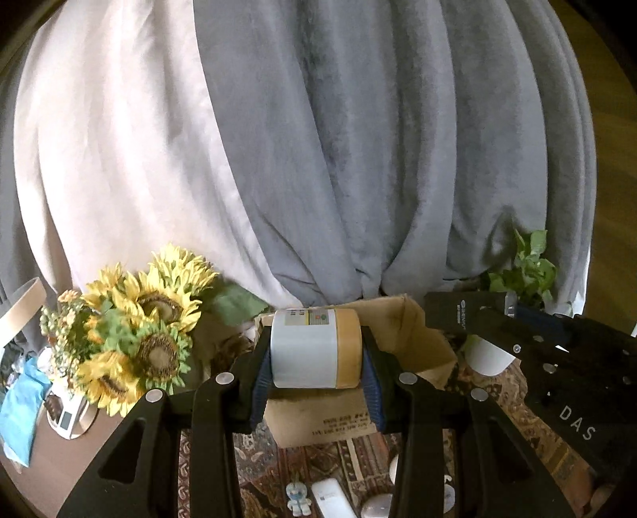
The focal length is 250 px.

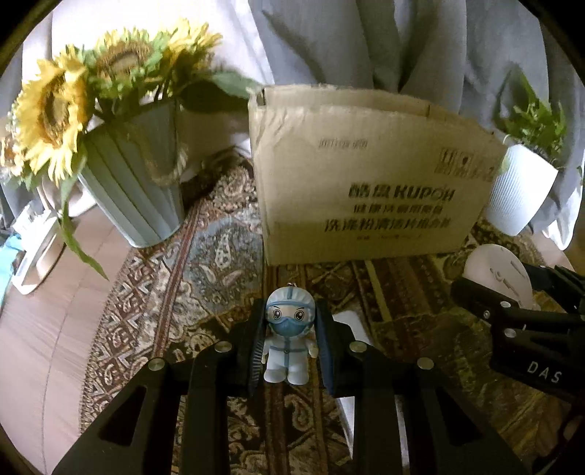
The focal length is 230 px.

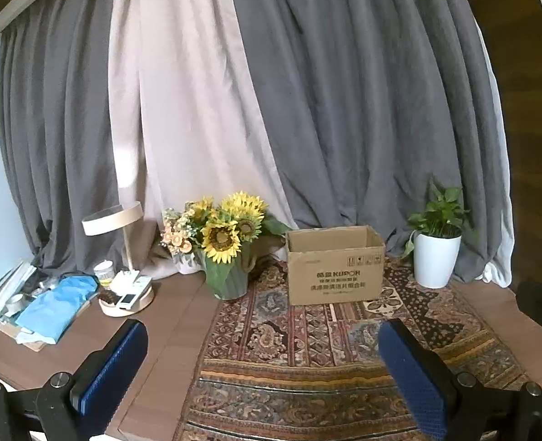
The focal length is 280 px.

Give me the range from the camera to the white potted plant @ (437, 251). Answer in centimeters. 62
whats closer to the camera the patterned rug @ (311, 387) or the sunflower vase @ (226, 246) patterned rug
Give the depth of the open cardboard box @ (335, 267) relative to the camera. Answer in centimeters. 63
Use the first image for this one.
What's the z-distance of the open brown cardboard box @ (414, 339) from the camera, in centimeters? 35
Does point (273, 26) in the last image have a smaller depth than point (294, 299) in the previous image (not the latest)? no
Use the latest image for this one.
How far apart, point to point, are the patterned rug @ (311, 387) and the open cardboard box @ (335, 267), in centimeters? 29
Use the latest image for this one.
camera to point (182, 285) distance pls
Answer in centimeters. 82
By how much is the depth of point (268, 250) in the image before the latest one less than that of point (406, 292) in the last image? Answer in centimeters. 46
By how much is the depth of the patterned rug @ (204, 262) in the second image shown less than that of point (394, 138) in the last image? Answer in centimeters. 52
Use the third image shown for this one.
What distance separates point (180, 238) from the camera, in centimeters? 61
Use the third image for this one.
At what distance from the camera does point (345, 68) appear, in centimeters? 67
